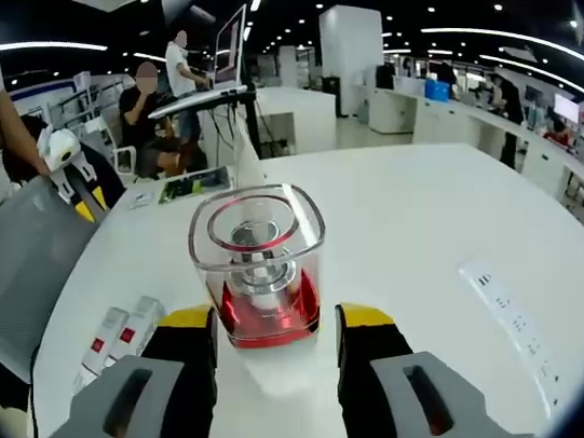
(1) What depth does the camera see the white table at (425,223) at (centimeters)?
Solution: 31 cm
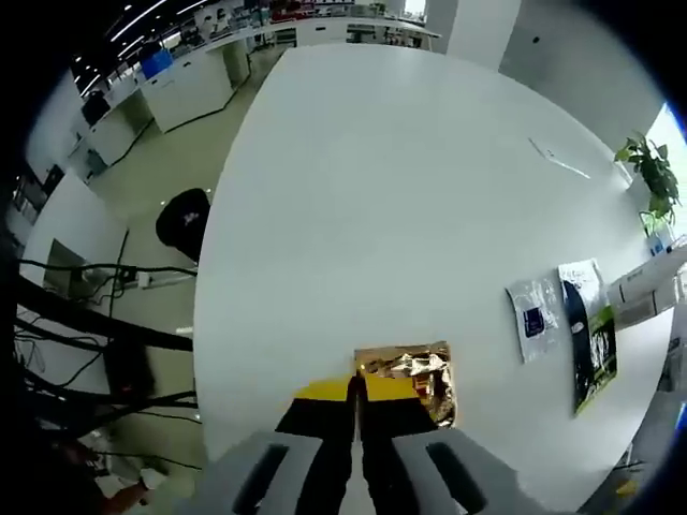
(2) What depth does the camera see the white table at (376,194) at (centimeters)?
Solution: 16 cm
